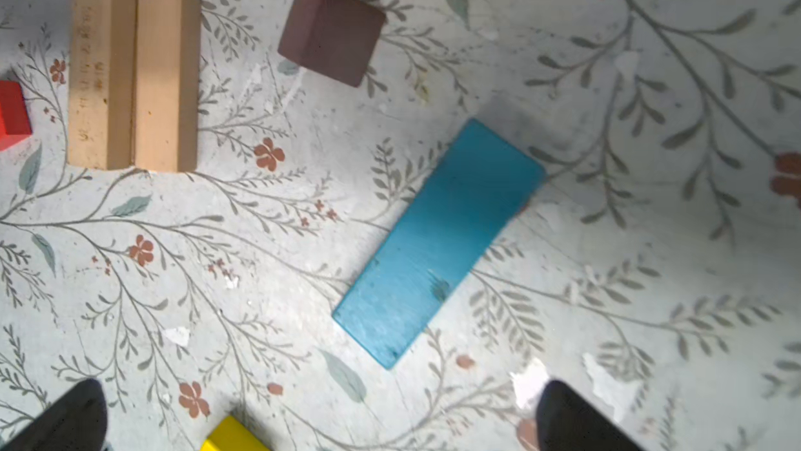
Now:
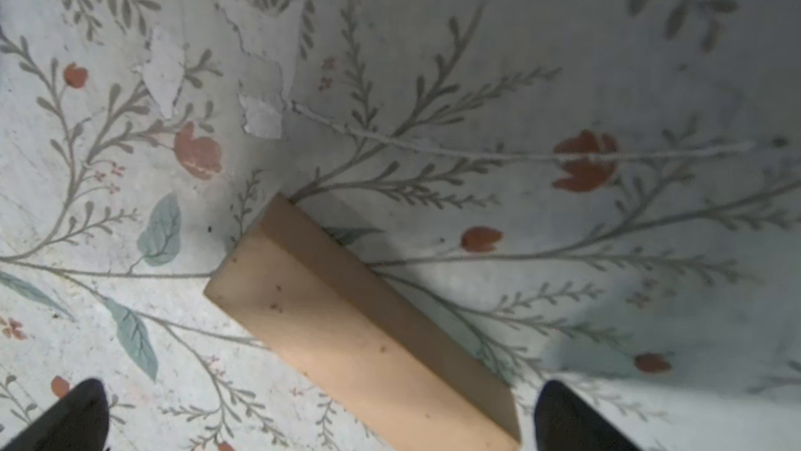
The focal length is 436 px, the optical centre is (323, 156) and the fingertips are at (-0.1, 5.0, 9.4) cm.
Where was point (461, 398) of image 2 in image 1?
out of view
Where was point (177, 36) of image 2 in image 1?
[548, 368]
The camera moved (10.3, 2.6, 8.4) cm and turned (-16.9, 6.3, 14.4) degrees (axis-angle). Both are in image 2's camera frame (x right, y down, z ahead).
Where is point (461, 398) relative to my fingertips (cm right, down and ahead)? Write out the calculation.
In image 1: out of view, so can't triangulate
Depth ≈ 9.4 cm
Right of the camera ≈ 3.0 cm
Down from the camera ≈ 4.9 cm
From the fingertips = (right, down, depth) − fingertips = (3.0, 4.9, 9.4) − (-0.1, 5.0, 9.4) = (3.1, -0.1, 0.0) cm
Would the fingertips close on that exact spot? maybe
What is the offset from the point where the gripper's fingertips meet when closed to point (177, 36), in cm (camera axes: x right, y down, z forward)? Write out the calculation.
In image 1: (548, 368)
Lens distortion: small
Without the rotation = (548, 368) rotated by (16.9, -6.3, -14.4) degrees = (502, 172)
Disparity in x = 502 − 177 = 325 px
Pixels from centre = 502 − 323 = 179 px
Depth = (focal length × move right − pixels from centre × move ahead) / disparity = (436 × 10.3 − 179 × 8.4) / 325 = (4490.8 − 1503.6) / 325 = 2987.2 / 325 = 9.2 cm
Right of the camera = (x − centre x) × depth / focal length = (177 − 323) × 9.2 / 436 = -3.1 cm
Down from the camera = (y − centre y) × depth / focal length = (36 − 156) × 9.2 / 436 = -2.5 cm
From the fingertips = (right, down, depth) − fingertips = (-3.1, -2.5, 9.2) − (-0.1, 5.0, 9.4) = (-3.0, -7.5, -0.2) cm
Would the fingertips close on that exact spot? no
